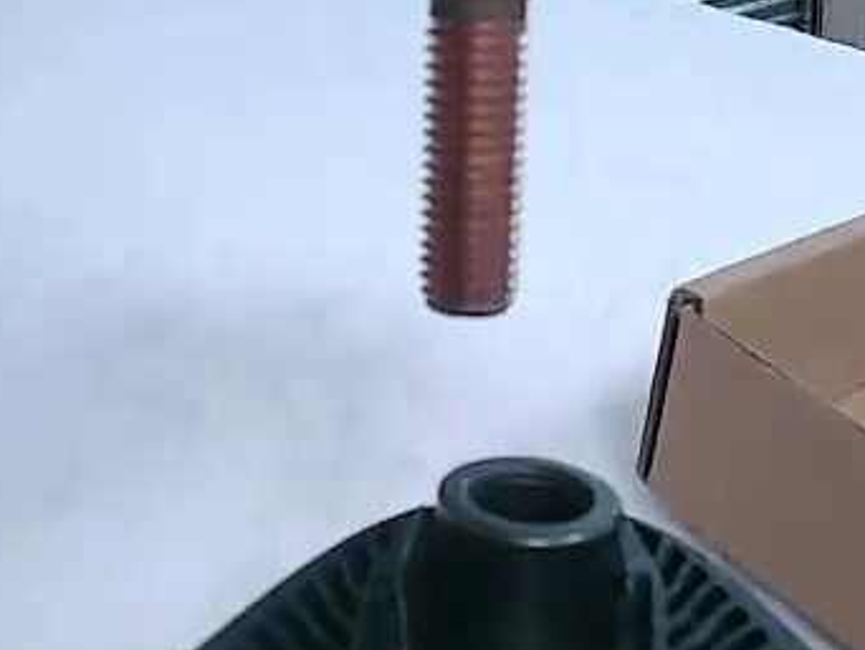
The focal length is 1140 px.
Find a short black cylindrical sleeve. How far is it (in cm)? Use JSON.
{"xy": [512, 636], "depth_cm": 11.4}
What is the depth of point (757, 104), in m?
0.390
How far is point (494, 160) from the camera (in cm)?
10.1
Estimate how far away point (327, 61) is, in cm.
38.7
